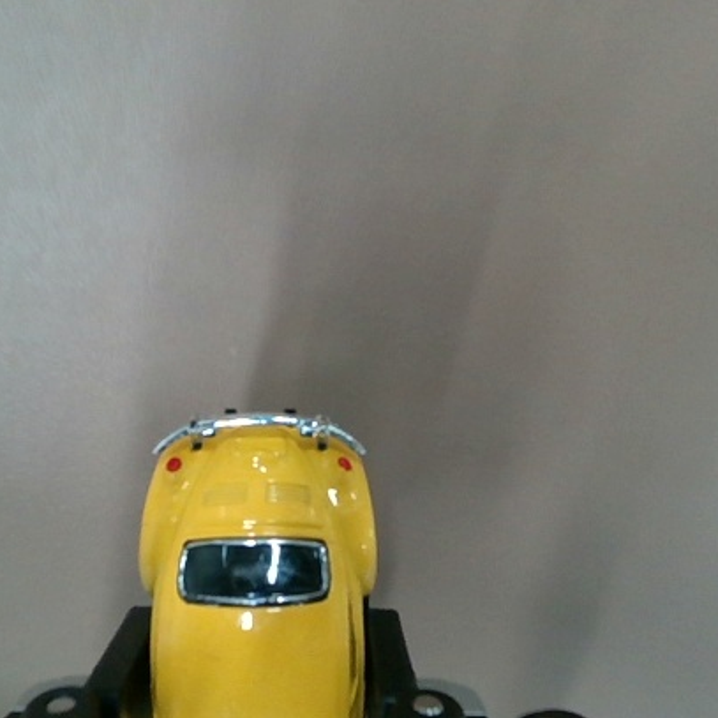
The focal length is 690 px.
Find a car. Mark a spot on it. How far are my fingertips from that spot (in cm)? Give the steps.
Where the fingertips would meet: pixel (262, 645), depth ≈ 16.4 cm
Car: pixel (254, 572), depth ≈ 12.0 cm
Forward = object depth - fingertip depth = 12.0 - 16.4 = -4.4 cm
Right of the fingertips ≈ 0.1 cm
Down from the fingertips ≈ -3.0 cm
Distance = √(forward² + right² + down²) = √((-4.4)² + 0.1² + (-3.0)²) = 5.3 cm
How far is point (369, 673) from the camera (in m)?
0.137
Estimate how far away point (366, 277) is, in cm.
22.0
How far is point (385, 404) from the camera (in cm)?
23.1
